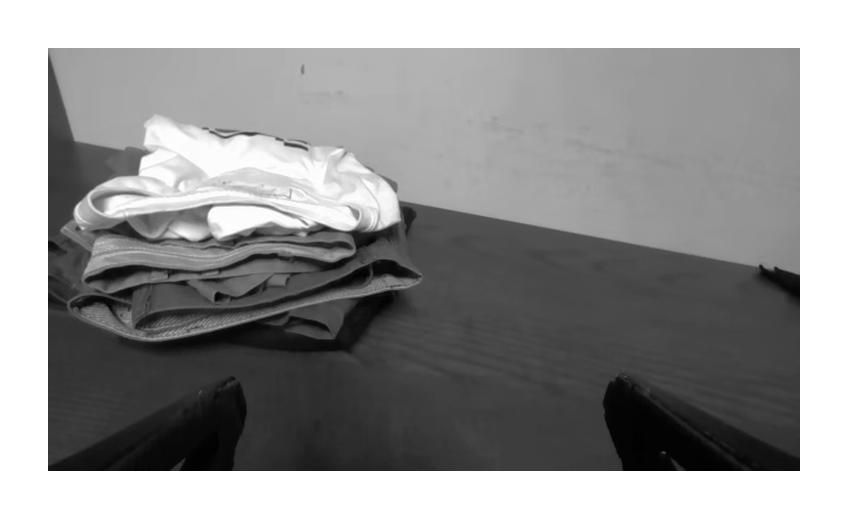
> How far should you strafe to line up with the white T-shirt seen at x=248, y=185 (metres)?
Approximately 0.146 m to the left.
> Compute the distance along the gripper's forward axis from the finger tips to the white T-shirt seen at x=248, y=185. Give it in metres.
Estimated 0.237 m.
